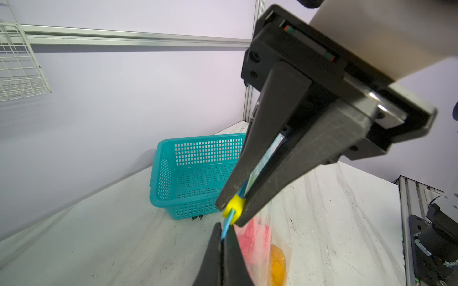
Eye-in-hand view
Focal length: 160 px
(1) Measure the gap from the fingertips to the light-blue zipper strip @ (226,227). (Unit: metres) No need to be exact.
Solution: ~0.01 m.
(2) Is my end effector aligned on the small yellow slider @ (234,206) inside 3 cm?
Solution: Yes.
